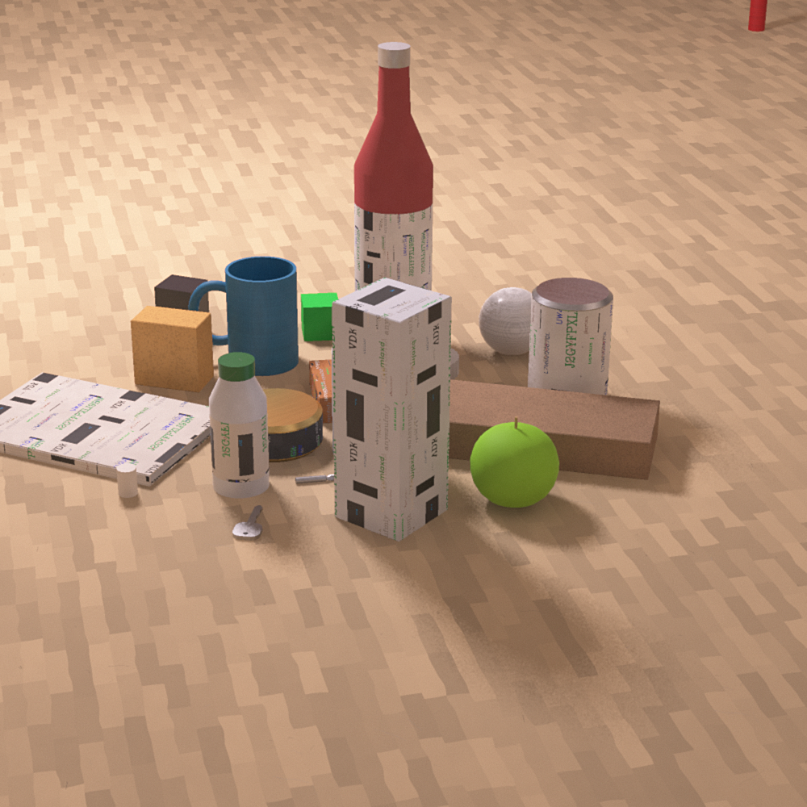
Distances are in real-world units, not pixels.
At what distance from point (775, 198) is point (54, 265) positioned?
0.88m

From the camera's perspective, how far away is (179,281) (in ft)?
5.72

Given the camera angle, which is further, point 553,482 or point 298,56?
point 298,56

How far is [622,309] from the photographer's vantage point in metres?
1.83

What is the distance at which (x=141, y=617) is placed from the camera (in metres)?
1.29

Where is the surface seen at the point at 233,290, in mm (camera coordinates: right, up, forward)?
(-160, 107, 1645)

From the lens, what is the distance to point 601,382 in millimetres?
1594

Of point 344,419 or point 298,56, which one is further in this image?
point 298,56

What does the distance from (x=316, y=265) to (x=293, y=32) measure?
1.08 meters

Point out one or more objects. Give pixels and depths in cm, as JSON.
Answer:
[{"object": "bottle", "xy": [393, 185], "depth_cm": 163.2}, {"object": "block", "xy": [317, 315], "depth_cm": 173.8}]

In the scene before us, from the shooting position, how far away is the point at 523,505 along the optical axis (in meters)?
1.42

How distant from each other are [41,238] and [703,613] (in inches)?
40.16

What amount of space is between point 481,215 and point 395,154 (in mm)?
473

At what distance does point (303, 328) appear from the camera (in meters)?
1.75

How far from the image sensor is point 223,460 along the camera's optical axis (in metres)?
1.44

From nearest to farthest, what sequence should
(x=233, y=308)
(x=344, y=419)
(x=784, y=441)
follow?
(x=344, y=419) → (x=784, y=441) → (x=233, y=308)

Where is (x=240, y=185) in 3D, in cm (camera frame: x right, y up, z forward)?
(-20.5, 27.4, 218.8)

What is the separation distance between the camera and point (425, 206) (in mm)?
1657
